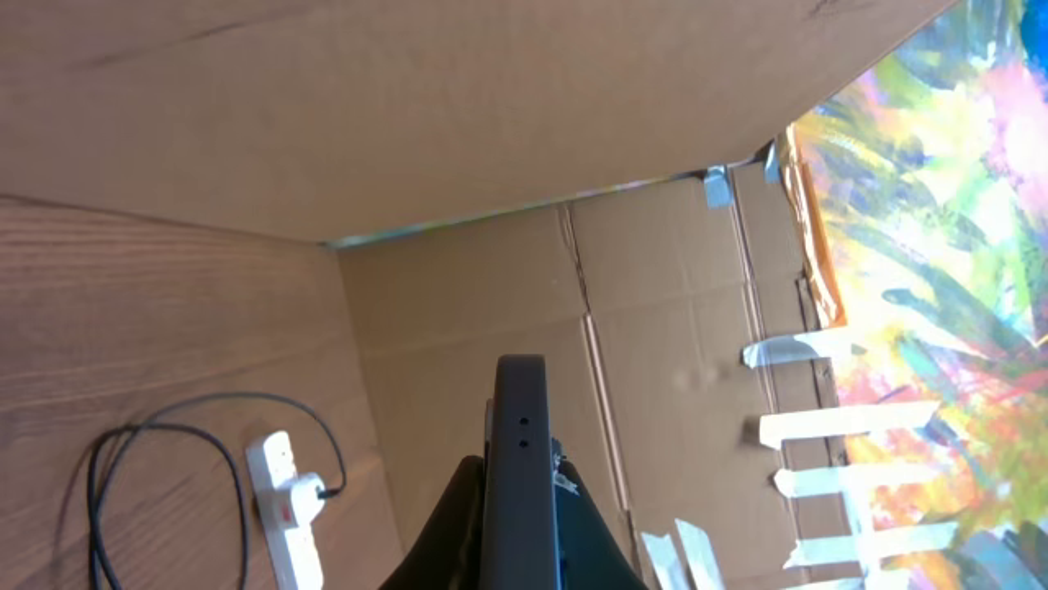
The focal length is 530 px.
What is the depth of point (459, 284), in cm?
98.2
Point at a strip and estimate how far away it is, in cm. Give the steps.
Position in the image: (857, 418)
Opposite edges: (761, 432), (930, 415)
Apparent size = √((930 − 761)² + (432 − 415)²) = 170 px
Actual size ≈ 30.5 cm
Distance from the camera = focal length × actual size / apparent size = 530 × 30.5 / 170 = 95.1 cm
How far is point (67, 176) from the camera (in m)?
0.384
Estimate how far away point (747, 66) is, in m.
0.467
